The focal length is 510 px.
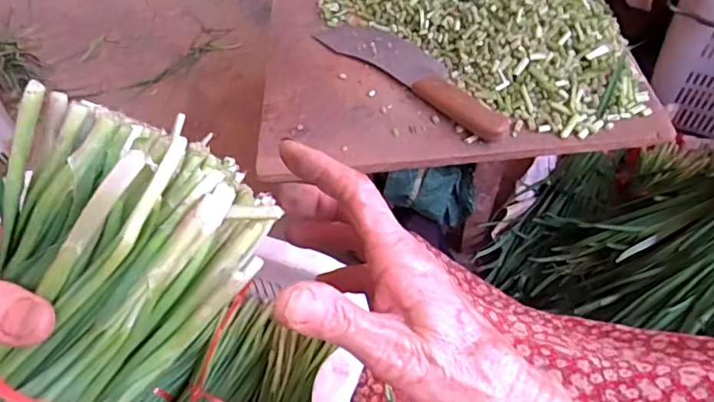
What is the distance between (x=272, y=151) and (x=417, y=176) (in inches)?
8.54

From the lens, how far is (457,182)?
0.741 metres

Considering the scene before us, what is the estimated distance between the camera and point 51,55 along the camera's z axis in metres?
1.376

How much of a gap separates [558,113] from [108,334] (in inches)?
19.55

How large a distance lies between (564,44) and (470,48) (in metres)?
0.111

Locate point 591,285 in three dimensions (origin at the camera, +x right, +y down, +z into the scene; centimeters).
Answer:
(31.9, 11.4, 69.9)

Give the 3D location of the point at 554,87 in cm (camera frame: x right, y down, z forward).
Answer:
(21.9, -12.6, 56.8)

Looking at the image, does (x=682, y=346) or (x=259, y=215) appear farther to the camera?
(x=682, y=346)

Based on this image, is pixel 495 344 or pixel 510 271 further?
pixel 510 271

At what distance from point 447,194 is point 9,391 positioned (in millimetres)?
611

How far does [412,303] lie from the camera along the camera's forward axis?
0.725 feet

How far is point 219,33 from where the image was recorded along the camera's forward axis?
1415 millimetres

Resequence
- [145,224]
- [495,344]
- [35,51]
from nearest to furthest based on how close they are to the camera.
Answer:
[145,224] < [495,344] < [35,51]

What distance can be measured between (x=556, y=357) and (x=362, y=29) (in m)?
0.472

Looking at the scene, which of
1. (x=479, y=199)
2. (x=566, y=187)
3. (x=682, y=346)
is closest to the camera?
(x=682, y=346)

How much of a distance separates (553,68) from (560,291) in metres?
0.329

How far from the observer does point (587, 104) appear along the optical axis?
0.560 m

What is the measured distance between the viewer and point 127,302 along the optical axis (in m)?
0.199

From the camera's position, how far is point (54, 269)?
7.63 inches

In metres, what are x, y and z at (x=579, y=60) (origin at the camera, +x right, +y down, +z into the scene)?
(0.258, -0.164, 0.597)

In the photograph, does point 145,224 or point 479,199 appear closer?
point 145,224

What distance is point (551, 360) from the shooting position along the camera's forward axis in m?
0.437

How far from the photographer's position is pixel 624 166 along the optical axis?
3.027 ft
